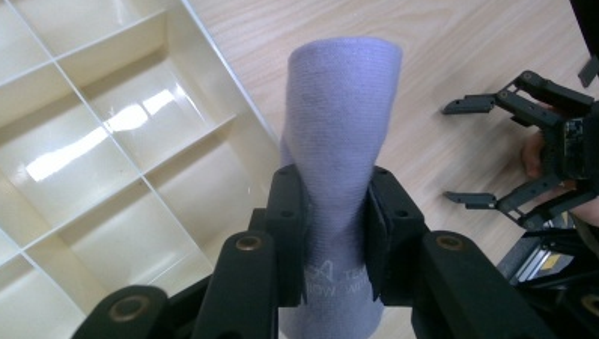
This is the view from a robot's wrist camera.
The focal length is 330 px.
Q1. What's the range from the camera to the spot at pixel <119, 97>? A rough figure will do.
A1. Roughly 196 mm.

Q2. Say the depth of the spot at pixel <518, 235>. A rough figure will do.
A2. Roughly 340 mm from the viewpoint.

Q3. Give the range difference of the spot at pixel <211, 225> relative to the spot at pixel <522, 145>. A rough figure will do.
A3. My estimate is -131 mm.

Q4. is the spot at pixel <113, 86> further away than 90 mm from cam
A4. yes

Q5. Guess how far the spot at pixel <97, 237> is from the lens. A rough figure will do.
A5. 190 mm, roughly.

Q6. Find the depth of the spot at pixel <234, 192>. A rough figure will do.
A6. Roughly 224 mm from the viewpoint.

